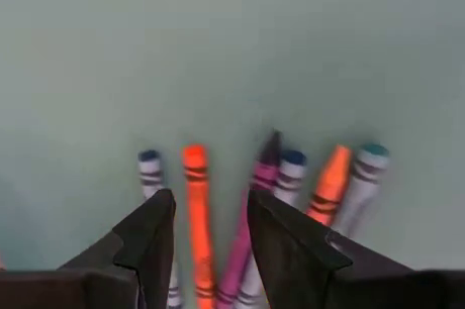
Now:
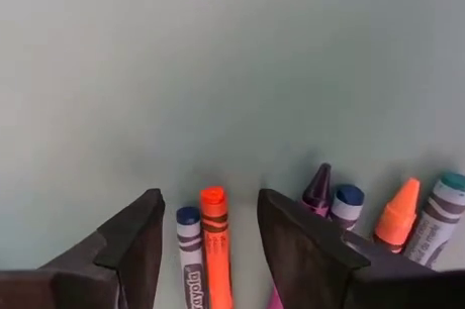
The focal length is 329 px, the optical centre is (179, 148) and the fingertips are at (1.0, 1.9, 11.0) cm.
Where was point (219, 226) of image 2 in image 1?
[198, 176]
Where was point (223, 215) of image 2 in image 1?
[202, 167]
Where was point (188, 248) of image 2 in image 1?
[151, 183]
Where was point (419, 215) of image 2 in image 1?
[348, 176]
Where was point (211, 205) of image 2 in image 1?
[192, 158]
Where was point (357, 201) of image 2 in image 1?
[299, 161]
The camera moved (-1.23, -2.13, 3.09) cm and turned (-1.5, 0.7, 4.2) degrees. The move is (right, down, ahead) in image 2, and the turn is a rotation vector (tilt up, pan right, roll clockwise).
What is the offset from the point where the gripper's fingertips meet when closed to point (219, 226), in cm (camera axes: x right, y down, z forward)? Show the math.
Match in image 1: (198, 176)
Lens distortion: small
With the camera's turn undone = (198, 176) rotated by (1.5, -0.7, -4.2) degrees = (196, 166)
Shift in y = 166 − 226 = -60 px
Pixels from centre = 166 − 148 = 18 px
Depth = (focal length × move down − pixels from centre × move ahead) / shift = (329 × (-2.13) − 18 × 3.09) / (-60) = (-700.77 − 55.62) / (-60) = -756.39 / (-60) = 12.6 cm
Right of the camera = (x − centre x) × depth / focal length = (219 − 179) × 12.6 / 329 = 1.5 cm
Down from the camera = (y − centre y) × depth / focal length = (226 − 148) × 12.6 / 329 = 3.0 cm
Offset = (right, down, depth) − fingertips = (1.5, 3.0, 12.6) − (1.0, 1.9, 11.0) = (0.5, 1.1, 1.6) cm
Between the fingers? maybe
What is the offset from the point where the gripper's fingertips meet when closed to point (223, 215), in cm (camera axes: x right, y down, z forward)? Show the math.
Match in image 1: (202, 167)
Lens distortion: small
With the camera's turn undone = (202, 167) rotated by (1.5, -0.7, -4.2) degrees = (199, 157)
Shift in y = 157 − 215 = -58 px
Pixels from centre = 157 − 148 = 9 px
Depth = (focal length × move down − pixels from centre × move ahead) / shift = (329 × (-2.13) − 9 × 3.09) / (-58) = (-700.77 − 27.81) / (-58) = -728.58 / (-58) = 12.6 cm
Right of the camera = (x − centre x) × depth / focal length = (223 − 179) × 12.6 / 329 = 1.7 cm
Down from the camera = (y − centre y) × depth / focal length = (215 − 148) × 12.6 / 329 = 2.6 cm
Offset = (right, down, depth) − fingertips = (1.7, 2.6, 12.6) − (1.0, 1.9, 11.0) = (0.7, 0.7, 1.6) cm
Between the fingers? maybe
